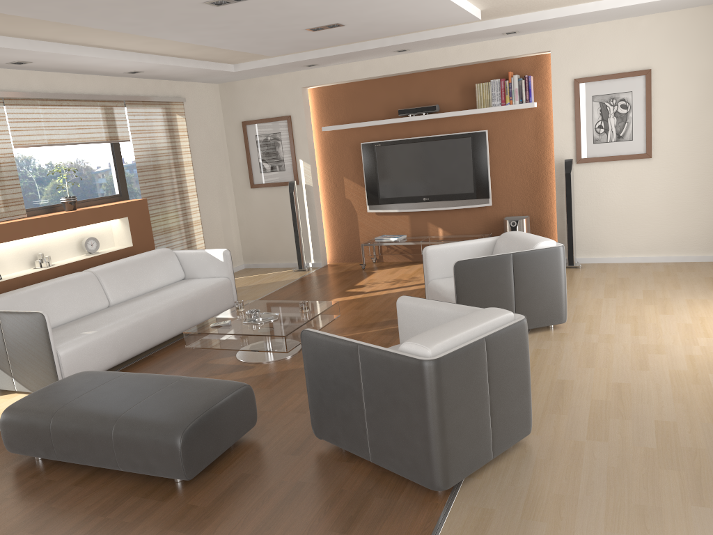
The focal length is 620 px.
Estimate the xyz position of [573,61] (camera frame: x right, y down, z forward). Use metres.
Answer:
(2.27, -2.16, 6.48)

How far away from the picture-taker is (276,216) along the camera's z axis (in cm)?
832

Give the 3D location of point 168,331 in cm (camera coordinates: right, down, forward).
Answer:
(-163, 55, 536)

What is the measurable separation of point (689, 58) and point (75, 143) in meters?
6.08

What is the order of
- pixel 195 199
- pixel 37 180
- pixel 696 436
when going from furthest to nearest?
pixel 195 199
pixel 37 180
pixel 696 436

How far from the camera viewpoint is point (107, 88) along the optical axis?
6.45 m

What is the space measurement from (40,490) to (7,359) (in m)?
1.67

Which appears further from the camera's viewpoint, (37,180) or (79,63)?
(37,180)

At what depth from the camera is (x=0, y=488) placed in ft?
10.6

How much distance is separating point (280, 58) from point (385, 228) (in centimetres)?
246

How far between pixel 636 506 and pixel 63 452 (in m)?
2.80

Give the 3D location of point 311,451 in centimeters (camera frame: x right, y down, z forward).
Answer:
(-24, 98, 328)

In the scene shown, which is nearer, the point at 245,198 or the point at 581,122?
the point at 581,122

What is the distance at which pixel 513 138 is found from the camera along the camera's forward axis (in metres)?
7.12

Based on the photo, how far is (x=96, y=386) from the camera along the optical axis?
141 inches

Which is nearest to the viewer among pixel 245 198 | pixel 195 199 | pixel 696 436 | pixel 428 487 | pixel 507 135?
pixel 428 487

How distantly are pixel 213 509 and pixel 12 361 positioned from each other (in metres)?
2.48

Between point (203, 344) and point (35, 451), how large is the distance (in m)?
1.55

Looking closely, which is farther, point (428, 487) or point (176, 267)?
point (176, 267)

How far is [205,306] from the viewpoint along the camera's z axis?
582 centimetres

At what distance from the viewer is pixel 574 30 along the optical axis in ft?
21.0

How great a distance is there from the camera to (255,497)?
291cm

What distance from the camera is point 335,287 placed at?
697cm
